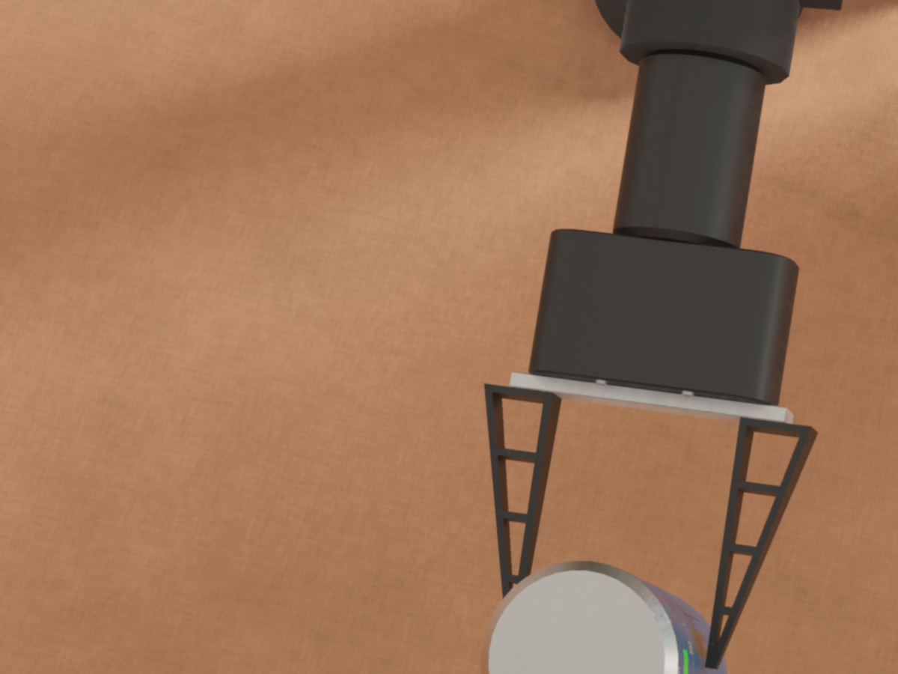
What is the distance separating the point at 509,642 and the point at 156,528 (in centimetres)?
39.0

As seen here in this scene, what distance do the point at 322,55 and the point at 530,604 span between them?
22.65 inches

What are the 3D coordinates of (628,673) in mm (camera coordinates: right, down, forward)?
(65, 122, 1170)

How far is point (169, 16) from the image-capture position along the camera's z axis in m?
1.711

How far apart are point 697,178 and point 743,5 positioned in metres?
0.068

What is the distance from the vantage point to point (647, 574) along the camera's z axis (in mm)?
1518

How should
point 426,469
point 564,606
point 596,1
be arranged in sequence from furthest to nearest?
point 596,1, point 426,469, point 564,606

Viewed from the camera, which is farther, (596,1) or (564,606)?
(596,1)

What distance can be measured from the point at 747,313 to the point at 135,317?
471 mm

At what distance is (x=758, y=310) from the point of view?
3.998ft

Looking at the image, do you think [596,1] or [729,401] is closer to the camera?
[729,401]

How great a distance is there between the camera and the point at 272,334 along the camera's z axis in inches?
62.91

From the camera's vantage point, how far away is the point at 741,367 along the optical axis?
1.215m

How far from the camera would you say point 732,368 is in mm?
1216

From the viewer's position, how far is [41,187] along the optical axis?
1651 millimetres

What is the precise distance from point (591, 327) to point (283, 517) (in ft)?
1.136

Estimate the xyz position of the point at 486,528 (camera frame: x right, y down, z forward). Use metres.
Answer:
(0.018, 0.091, 1.534)

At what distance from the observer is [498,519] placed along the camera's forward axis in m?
1.244

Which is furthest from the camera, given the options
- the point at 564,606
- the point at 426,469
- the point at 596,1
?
the point at 596,1

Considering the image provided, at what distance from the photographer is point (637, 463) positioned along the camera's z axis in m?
1.552

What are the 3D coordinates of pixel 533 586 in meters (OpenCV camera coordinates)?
(0.031, 0.091, 1.184)

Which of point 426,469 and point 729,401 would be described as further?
point 426,469
